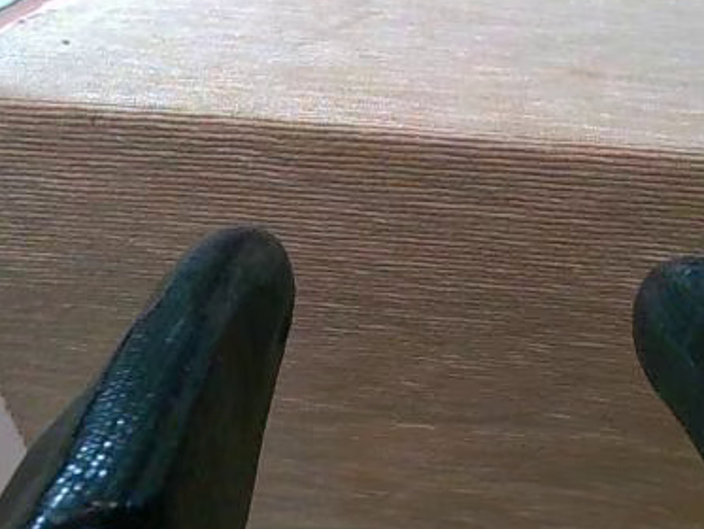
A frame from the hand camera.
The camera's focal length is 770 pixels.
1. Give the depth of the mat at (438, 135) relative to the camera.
About 161 mm.
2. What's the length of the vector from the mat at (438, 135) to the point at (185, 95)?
About 59 mm.
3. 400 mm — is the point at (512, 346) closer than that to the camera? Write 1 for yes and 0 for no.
1
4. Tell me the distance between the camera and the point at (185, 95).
About 177 mm.
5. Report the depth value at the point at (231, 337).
About 77 mm.
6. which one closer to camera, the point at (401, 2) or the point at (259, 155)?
The point at (259, 155).
